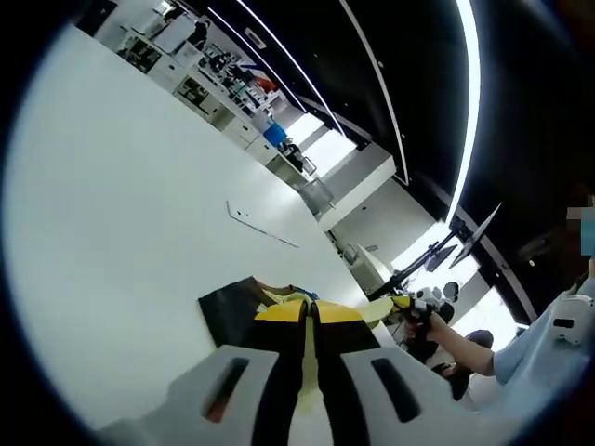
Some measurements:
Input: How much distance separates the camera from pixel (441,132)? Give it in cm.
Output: Around 231.4 cm.
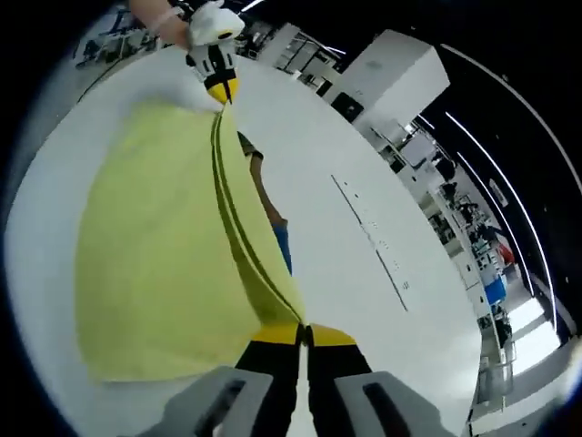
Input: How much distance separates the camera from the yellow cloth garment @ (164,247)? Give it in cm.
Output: Around 11.8 cm.
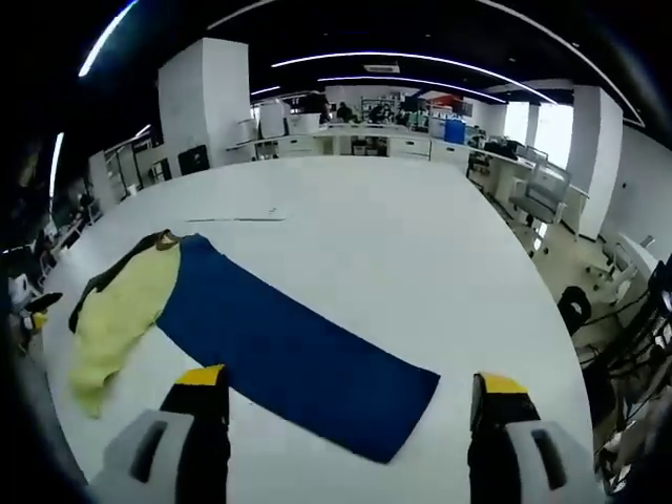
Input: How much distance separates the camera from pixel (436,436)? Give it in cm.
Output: Around 11.6 cm.
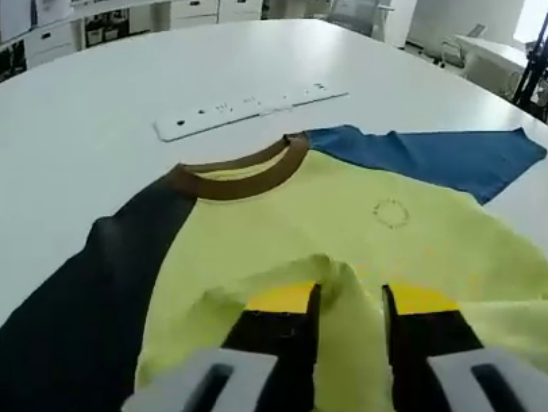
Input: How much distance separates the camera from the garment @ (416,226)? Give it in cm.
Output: Around 21.9 cm.
